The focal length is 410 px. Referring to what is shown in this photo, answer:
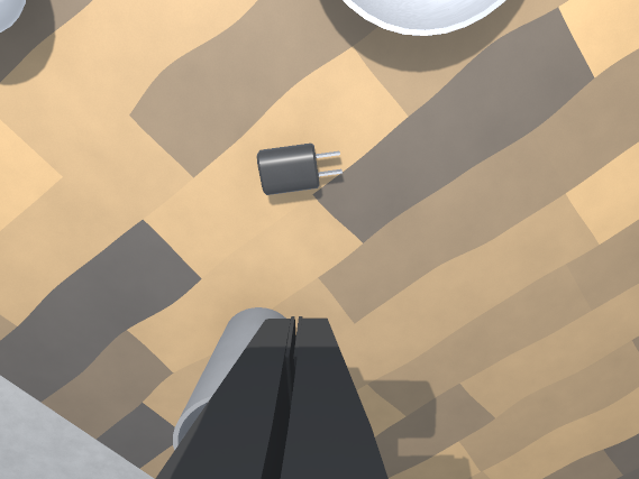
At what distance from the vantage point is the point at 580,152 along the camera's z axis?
0.974 feet

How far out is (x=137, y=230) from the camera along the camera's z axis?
1.009ft

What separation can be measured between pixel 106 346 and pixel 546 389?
0.403m

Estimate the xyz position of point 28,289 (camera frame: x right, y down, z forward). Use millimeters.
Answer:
(-226, 39, 323)

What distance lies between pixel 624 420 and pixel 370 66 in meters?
0.431

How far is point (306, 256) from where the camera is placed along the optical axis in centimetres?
32.2

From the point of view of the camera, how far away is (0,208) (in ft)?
0.974

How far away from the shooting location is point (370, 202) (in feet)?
1.004

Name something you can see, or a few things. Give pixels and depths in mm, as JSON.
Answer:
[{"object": "plug", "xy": [291, 168], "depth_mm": 269}]

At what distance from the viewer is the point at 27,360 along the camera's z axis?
1.147 ft

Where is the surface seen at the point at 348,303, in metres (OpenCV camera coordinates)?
(0.025, 0.053, 0.340)

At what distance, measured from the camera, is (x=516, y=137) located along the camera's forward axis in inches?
11.45

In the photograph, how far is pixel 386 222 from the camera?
1.027ft

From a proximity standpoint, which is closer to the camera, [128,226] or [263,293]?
[128,226]

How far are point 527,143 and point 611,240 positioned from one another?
0.117 meters

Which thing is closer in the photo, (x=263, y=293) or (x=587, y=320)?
(x=263, y=293)

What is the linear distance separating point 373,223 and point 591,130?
17.0 cm

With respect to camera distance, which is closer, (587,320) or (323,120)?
(323,120)
